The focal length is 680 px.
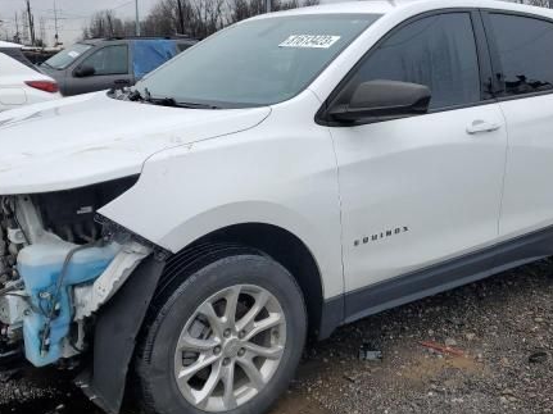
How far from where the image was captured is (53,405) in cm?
319

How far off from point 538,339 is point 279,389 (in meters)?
1.73

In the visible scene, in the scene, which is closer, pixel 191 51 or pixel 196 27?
pixel 191 51

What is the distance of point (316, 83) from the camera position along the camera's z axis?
3072 millimetres

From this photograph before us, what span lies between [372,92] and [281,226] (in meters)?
0.70

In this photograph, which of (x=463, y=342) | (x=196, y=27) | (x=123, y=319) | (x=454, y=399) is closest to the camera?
(x=123, y=319)

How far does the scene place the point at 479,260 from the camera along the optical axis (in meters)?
3.72

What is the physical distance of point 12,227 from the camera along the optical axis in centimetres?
269

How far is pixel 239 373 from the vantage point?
9.83 feet

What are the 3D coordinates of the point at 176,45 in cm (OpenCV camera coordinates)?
(-169, -274, 1167)

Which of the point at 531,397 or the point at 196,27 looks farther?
the point at 196,27

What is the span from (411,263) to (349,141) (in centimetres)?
74

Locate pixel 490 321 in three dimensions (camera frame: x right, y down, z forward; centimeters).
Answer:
(130, 69, 410)

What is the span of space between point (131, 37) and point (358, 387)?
9189 millimetres

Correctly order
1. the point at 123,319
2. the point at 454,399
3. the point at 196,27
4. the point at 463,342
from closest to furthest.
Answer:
1. the point at 123,319
2. the point at 454,399
3. the point at 463,342
4. the point at 196,27

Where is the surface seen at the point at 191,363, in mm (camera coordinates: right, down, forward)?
(-343, 635, 2780)

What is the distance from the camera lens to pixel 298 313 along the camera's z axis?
2976 millimetres

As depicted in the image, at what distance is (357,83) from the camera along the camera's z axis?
3.15 m

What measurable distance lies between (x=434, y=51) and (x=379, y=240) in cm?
109

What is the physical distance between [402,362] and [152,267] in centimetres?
166

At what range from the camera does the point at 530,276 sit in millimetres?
4851

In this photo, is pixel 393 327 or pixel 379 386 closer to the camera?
pixel 379 386

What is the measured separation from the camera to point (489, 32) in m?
3.79
